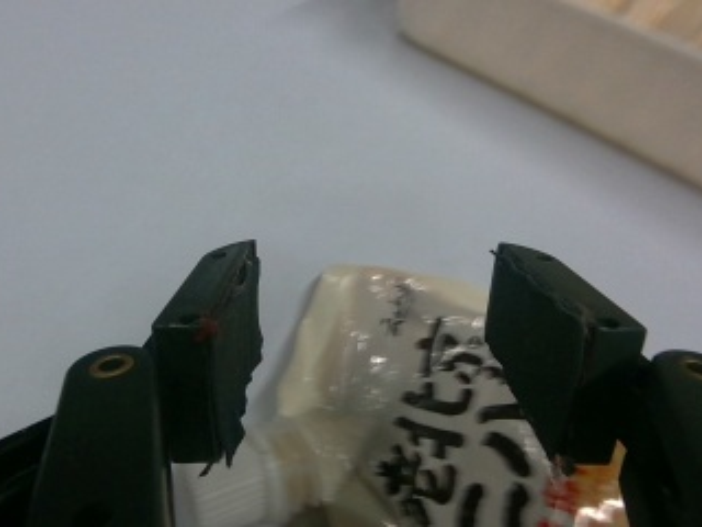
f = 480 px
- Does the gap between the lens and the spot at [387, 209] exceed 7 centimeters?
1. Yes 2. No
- 1. Yes
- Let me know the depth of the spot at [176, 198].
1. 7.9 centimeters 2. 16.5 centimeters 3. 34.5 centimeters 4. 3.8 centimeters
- 2. 16.5 centimeters
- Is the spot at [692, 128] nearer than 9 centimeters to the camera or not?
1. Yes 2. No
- 2. No
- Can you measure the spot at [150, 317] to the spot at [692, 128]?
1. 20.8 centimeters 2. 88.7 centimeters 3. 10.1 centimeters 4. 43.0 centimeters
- 1. 20.8 centimeters
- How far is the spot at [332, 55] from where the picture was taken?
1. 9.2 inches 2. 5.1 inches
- 1. 9.2 inches
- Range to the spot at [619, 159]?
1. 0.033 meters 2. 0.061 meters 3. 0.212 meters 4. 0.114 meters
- 3. 0.212 meters
